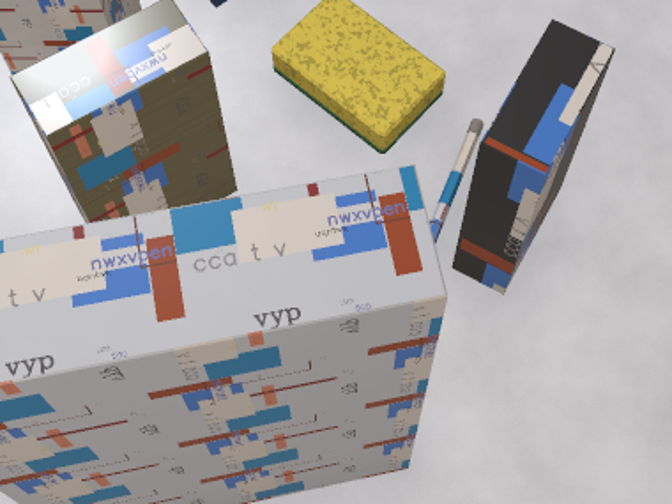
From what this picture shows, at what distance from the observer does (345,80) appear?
760 millimetres

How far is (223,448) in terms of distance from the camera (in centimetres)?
55.3

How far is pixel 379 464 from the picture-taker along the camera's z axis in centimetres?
66.5

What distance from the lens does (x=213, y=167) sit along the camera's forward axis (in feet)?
2.345

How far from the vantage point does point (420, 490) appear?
2.267ft

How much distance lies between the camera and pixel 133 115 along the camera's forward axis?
0.614 m
